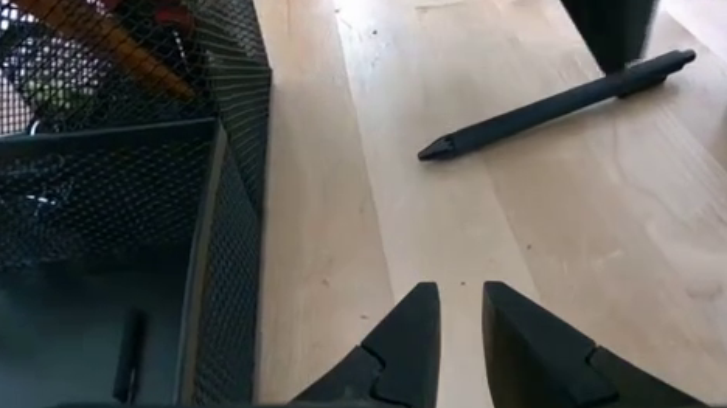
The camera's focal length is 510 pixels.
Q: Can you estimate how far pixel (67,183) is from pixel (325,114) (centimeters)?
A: 11.1 cm.
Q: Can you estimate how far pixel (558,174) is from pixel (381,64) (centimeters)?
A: 11.3 cm.
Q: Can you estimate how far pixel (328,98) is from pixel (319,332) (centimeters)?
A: 12.6 cm.
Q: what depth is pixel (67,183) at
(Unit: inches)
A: 6.3 in.
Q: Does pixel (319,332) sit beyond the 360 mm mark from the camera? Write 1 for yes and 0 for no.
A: 0
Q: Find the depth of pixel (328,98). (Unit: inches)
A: 9.7 in.
